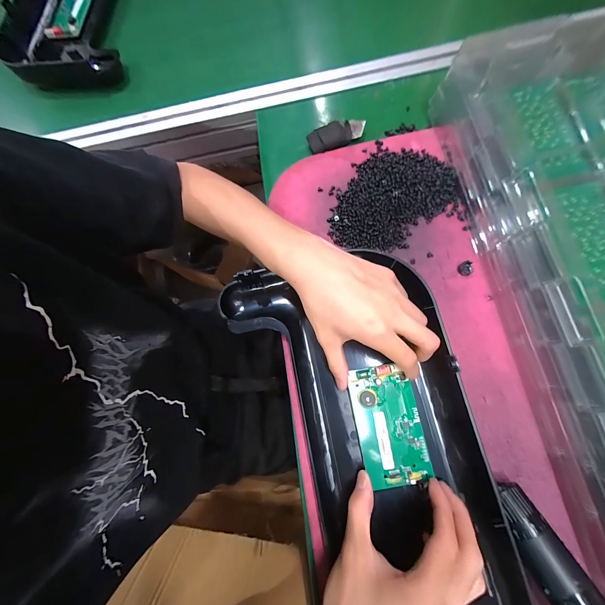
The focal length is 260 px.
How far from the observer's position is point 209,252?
0.93 m

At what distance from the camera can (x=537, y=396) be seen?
0.806 ft

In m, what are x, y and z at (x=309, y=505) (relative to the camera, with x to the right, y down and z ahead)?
(0.006, 0.194, 0.249)

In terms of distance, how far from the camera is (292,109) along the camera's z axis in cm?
36.8

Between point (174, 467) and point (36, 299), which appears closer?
point (36, 299)

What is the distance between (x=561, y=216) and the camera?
22.9 cm

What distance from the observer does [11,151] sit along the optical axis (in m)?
0.20

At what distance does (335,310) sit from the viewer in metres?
0.22

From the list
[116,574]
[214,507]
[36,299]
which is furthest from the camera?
[214,507]

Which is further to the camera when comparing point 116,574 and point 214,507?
point 214,507

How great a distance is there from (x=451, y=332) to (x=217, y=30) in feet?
3.56

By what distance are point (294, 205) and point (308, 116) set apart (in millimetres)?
160

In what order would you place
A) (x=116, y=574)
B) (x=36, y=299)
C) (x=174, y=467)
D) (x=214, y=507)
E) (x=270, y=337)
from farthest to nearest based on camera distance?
1. (x=214, y=507)
2. (x=270, y=337)
3. (x=174, y=467)
4. (x=116, y=574)
5. (x=36, y=299)

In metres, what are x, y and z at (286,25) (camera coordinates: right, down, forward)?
(-0.048, -0.841, 0.789)

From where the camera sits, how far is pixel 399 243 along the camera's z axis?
0.29m

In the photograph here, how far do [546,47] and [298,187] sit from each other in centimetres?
27.7

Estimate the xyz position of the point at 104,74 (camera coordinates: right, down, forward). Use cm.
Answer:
(-31.8, -36.5, 41.7)

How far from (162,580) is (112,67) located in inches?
30.41

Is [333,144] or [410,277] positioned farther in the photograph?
[333,144]

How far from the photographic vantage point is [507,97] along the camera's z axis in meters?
0.25

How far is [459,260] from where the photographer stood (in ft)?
0.93

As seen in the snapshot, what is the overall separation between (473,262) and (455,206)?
69 mm

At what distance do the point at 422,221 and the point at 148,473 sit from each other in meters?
0.42
